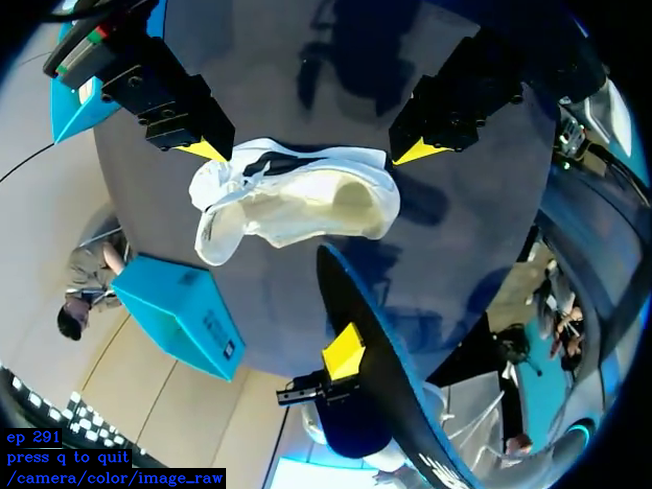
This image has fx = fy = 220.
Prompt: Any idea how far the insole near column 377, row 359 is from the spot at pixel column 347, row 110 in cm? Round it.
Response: around 26 cm

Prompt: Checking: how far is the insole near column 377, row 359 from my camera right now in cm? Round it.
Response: around 11 cm

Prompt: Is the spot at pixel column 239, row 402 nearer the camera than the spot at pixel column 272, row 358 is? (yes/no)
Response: no

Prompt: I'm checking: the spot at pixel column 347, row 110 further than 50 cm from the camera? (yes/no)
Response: no

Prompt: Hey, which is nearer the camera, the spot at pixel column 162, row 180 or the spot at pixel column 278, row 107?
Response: the spot at pixel column 278, row 107

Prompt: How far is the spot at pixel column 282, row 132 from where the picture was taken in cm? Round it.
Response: around 26 cm

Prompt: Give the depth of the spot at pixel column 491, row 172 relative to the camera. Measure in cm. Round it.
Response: around 24 cm

